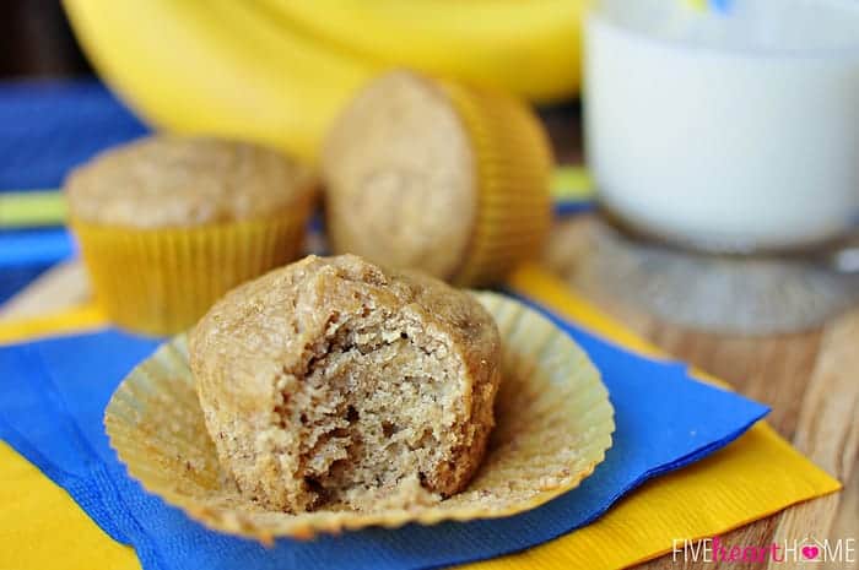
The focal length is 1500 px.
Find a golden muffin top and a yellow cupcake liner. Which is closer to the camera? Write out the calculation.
Golden muffin top: at (184, 184), depth ≈ 42.2 cm
Yellow cupcake liner: at (502, 484), depth ≈ 32.8 cm
Depths: 32.8 < 42.2
Answer: yellow cupcake liner
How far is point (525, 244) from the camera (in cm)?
45.7
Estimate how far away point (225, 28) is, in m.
0.513
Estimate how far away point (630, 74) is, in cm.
43.5
